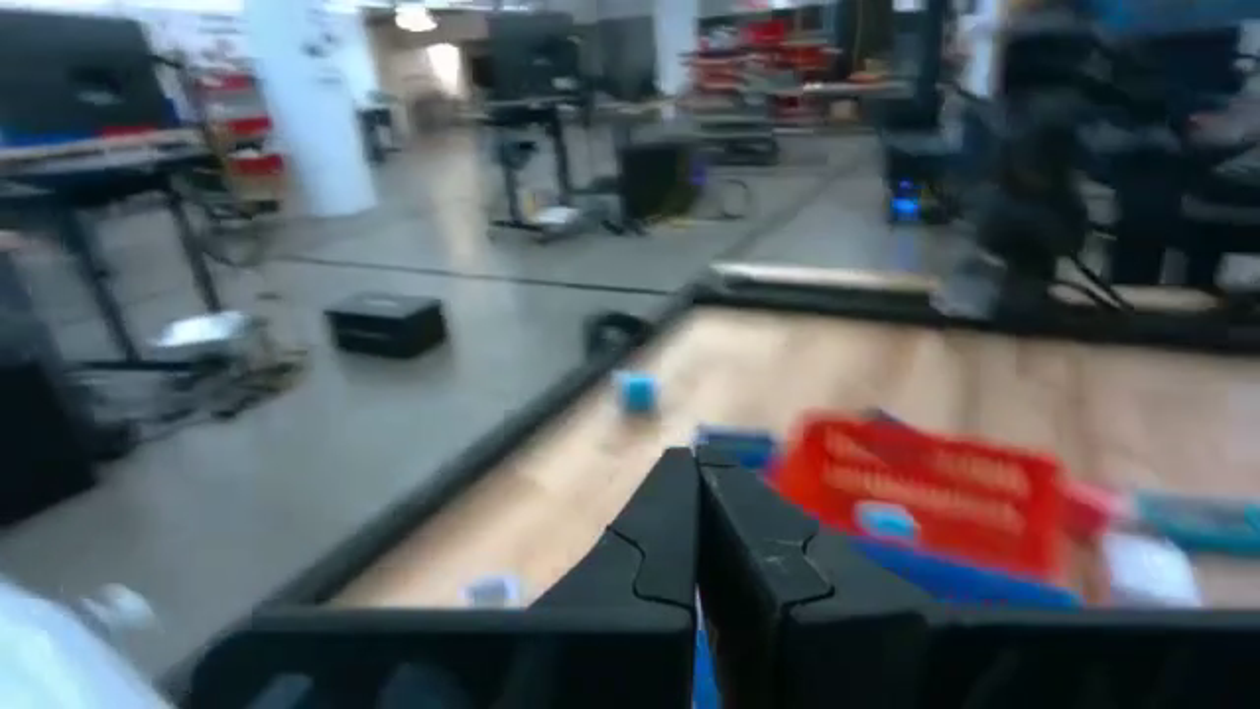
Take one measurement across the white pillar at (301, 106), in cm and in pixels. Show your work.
Real size ~ 66.6 cm
Opposite edges: (272, 116), (349, 91)
Size in the image = sqrt((349 - 272)**2 + (116 - 91)**2) = 81 px
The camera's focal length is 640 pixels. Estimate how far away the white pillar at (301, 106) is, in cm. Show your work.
Depth = focal length * real size / size in the image = 640 * 66.6 / 81 = 526.2 cm
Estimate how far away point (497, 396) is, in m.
2.561
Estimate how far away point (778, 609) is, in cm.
6.1
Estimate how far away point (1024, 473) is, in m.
0.377
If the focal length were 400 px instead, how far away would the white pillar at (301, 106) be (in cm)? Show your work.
Depth = focal length * real size / size in the image = 400 * 66.6 / 81 = 328.9 cm
